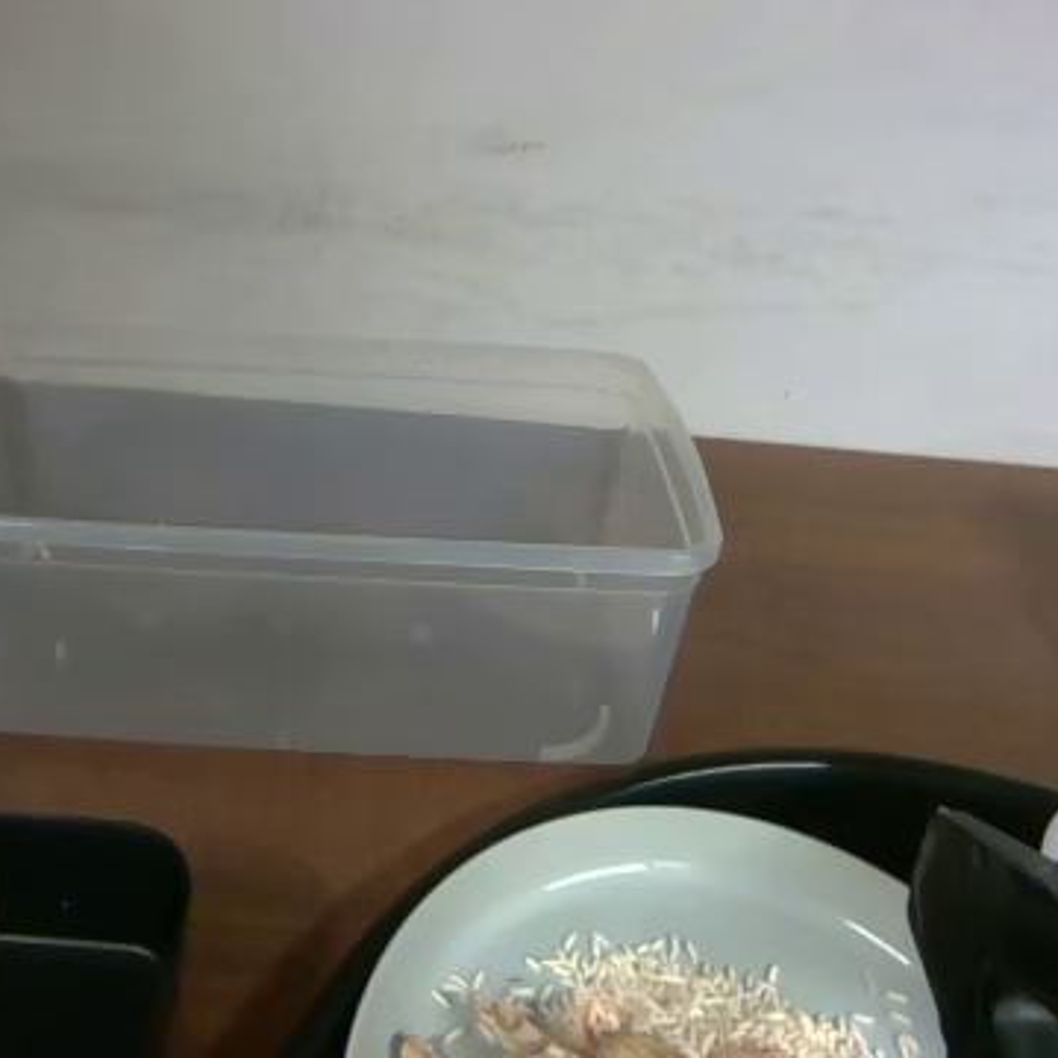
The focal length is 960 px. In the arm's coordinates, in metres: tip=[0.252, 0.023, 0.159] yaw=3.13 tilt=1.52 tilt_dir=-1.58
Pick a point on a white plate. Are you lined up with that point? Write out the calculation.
White plate: pixel (721, 880)
Going straight down, the gripper lands: below the picture
Error right in the picture ≈ 0.090 m
Error up in the picture ≈ 0.137 m
Picture right, in the arm's axes = (cos(yaw), sin(yaw)) = (cos(3.13), sin(3.13)) = (-1.000, 0.012)
Picture up, in the arm's axes = (-sin(yaw), cos(yaw)) = (-0.012, -1.000)
Move = error right × picture right + error up × picture up = 0.090 × (-1.000, 0.012) + 0.137 × (-0.012, -1.000) = (-0.092, -0.136) m
New position = tip + move = (0.252, 0.023) + (-0.092, -0.136) = (0.160, -0.113) m
Length of the move = √((-0.092)² + (-0.136)²) = 0.164 m
Lined up (within 0.02 m)? 0.164 ≥ 0.02, so no
